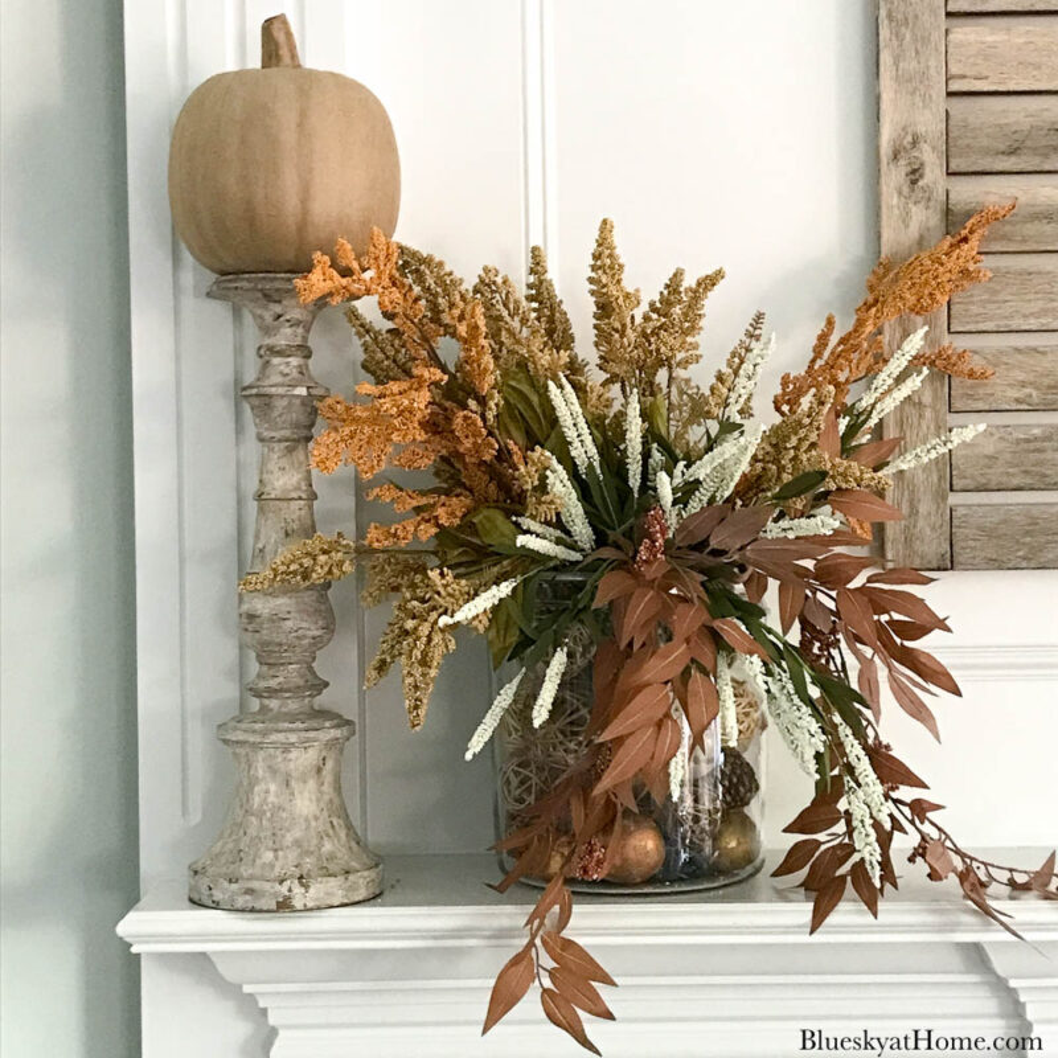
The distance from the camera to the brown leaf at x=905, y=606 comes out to 4.5 feet.
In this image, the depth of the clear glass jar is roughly 4.6 feet.
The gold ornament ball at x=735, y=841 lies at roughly 4.8 feet from the camera.
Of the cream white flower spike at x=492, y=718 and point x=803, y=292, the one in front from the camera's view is the cream white flower spike at x=492, y=718.
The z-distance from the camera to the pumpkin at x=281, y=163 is 4.6 feet.
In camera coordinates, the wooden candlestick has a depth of 4.8 feet.
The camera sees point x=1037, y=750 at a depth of 5.3 feet.
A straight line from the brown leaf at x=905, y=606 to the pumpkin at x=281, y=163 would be 1.8 feet long.
